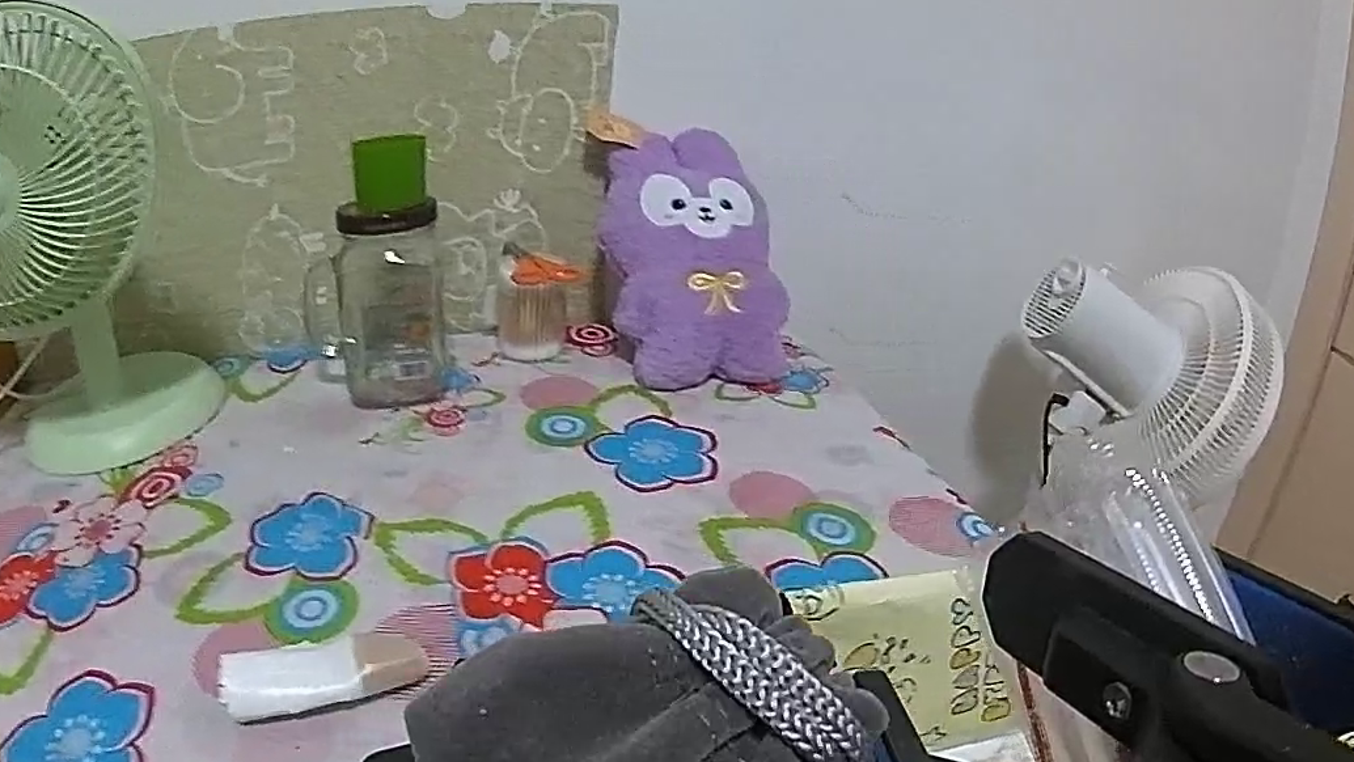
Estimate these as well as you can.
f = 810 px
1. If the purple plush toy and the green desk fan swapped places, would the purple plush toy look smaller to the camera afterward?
No
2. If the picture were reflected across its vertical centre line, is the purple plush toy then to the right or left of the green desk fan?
Left
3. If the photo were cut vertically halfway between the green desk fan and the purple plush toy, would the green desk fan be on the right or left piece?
Left
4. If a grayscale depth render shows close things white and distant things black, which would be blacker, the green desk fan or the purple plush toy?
The purple plush toy
